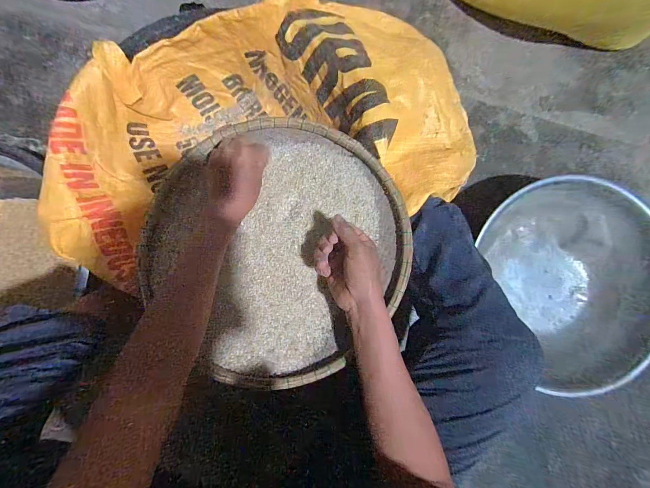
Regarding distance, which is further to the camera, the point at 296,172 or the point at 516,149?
the point at 516,149

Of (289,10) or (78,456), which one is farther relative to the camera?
(289,10)

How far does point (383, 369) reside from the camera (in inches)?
14.06

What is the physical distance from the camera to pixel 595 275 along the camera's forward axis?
0.636 metres

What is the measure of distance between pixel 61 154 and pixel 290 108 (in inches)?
14.75

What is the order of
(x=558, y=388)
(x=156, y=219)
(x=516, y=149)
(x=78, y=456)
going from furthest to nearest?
(x=516, y=149), (x=558, y=388), (x=156, y=219), (x=78, y=456)

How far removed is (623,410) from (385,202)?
2.269 ft

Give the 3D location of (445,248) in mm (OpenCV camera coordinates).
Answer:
(179, 7, 448)

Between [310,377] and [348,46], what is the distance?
1.619 ft

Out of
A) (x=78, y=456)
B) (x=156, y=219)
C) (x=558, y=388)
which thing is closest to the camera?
(x=78, y=456)

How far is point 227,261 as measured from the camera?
45.3cm

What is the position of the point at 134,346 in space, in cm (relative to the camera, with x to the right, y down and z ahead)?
(-25.4, 13.7, 40.3)

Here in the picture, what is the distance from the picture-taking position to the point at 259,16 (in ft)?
1.524

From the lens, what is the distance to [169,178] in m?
0.471

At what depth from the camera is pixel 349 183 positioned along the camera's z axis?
1.532ft

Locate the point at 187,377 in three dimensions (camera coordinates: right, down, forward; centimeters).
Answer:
(-18.8, 18.2, 41.0)

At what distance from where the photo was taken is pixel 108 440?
0.352 m

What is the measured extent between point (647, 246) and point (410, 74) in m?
0.562

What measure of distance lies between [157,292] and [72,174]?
22.8 cm

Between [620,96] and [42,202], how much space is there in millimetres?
1130

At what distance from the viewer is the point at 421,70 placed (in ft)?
1.640

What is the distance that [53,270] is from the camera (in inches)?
24.26

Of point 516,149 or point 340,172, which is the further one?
point 516,149
